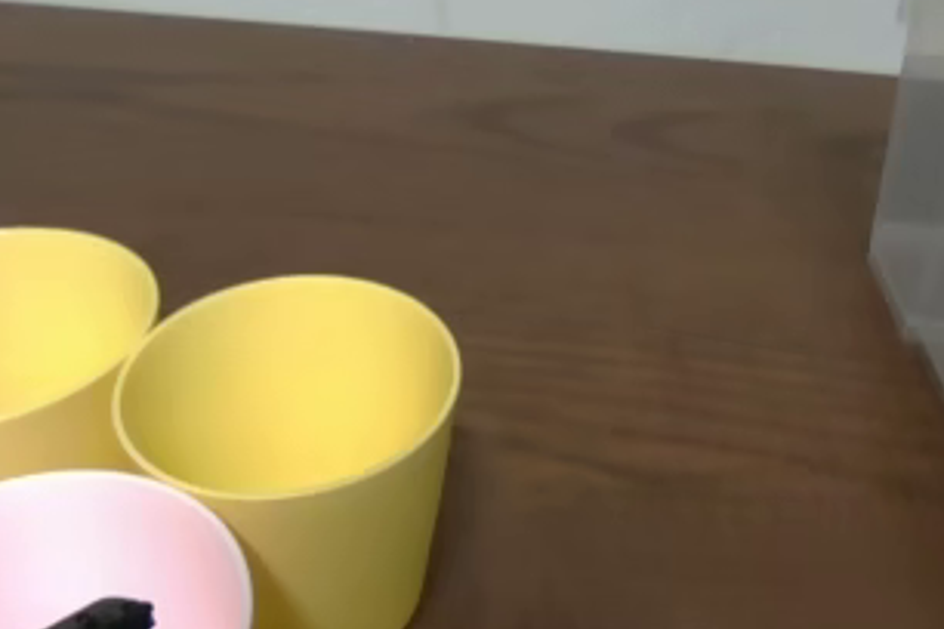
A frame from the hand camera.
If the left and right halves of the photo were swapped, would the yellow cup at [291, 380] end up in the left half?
no
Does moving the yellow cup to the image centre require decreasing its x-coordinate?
no
